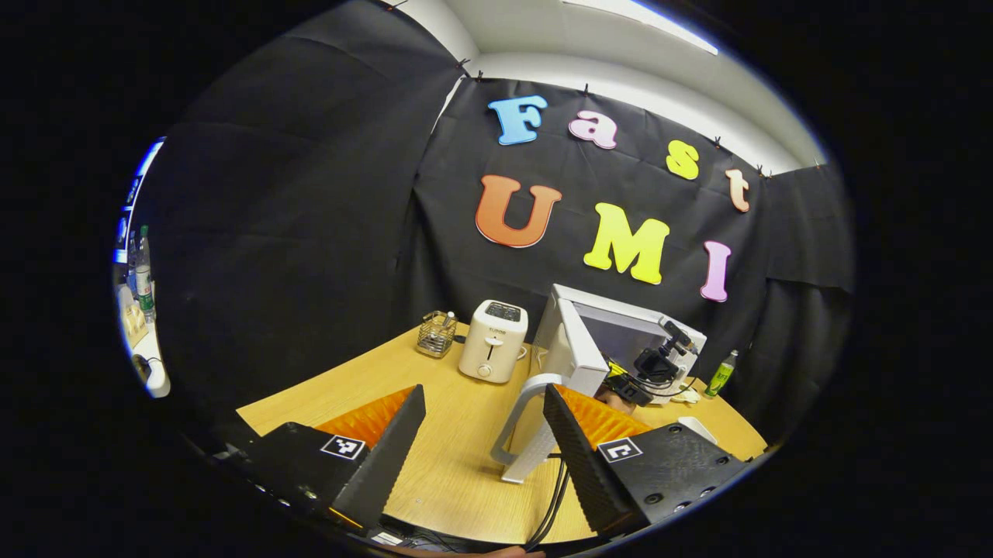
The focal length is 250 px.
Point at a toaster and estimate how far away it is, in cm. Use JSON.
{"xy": [498, 328], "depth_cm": 45.4}
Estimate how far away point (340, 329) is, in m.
0.734
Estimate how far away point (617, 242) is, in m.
0.835
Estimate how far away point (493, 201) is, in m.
0.868
